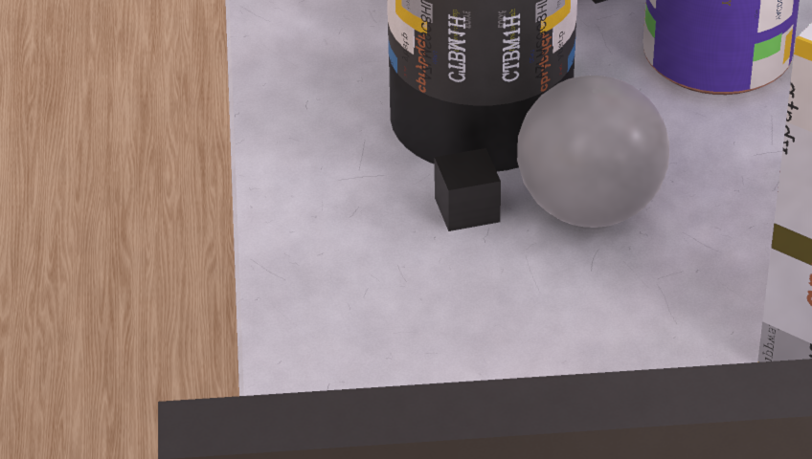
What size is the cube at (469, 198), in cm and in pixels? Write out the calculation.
Actual size: about 3.4 cm
Opposite edges: (461, 152), (474, 225)
Apparent size = sqrt((474 - 461)^2 + (225 - 152)^2) = 74 px
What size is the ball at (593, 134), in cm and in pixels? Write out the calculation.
Actual size: about 6.7 cm
Opposite edges: (593, 76), (593, 227)
Apparent size = 227 - 76 = 151 px
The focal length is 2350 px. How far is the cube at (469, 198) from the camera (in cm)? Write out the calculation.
Depth = focal length * actual size / apparent size = 2350 * 3.4 / 74 = 108.0 cm
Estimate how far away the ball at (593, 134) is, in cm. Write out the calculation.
Depth = focal length * actual size / apparent size = 2350 * 6.7 / 151 = 104.3 cm
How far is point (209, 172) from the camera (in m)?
2.52
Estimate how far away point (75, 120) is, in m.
2.59
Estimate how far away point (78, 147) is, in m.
2.56
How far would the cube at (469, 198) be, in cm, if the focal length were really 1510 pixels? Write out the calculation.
Depth = focal length * actual size / apparent size = 1510 * 3.4 / 74 = 69.4 cm
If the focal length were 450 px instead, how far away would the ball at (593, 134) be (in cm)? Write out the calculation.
Depth = focal length * actual size / apparent size = 450 * 6.7 / 151 = 20.0 cm
